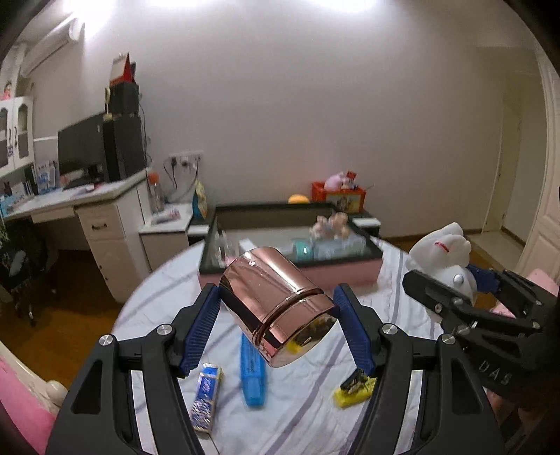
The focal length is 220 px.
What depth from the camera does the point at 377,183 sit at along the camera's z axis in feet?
4.989

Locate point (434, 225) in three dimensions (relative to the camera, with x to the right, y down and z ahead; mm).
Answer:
(1677, -52, 1818)

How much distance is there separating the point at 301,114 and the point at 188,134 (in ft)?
2.408

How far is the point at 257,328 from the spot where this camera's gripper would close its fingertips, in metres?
0.047

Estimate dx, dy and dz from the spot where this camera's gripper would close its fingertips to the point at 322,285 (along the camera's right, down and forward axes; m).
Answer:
(0.071, 0.047, 0.176)

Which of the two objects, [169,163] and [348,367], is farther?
[169,163]

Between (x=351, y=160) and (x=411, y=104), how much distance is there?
766 millimetres

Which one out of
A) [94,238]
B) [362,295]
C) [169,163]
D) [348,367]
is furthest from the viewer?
[169,163]

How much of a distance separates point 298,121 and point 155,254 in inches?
46.97

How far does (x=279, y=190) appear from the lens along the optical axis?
57.12 inches

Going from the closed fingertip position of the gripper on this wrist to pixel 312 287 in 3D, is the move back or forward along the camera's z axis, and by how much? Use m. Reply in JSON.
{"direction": "back", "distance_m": 0.035}

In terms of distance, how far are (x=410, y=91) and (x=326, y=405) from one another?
1.937m

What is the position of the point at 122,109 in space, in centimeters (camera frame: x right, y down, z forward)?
(-83.2, -66.2, 81.8)

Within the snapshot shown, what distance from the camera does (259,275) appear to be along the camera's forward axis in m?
0.099

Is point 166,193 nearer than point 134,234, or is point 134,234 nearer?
point 134,234

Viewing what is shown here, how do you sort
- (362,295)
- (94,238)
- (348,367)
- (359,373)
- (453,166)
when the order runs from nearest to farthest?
(359,373)
(348,367)
(362,295)
(94,238)
(453,166)

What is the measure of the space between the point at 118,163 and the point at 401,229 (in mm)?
2228

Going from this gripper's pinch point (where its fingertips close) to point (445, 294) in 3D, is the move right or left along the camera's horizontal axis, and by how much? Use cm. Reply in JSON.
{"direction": "right", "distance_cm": 10.1}

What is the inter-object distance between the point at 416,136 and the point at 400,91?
0.399 metres

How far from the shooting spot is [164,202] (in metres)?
1.345

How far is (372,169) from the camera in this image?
4.804ft

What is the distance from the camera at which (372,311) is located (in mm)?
83

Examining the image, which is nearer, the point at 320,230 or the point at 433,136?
the point at 320,230

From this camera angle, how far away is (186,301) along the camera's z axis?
0.281m

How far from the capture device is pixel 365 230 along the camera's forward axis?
1233mm

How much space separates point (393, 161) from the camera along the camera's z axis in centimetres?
145.3

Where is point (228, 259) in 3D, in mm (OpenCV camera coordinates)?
(-76, 47, 345)
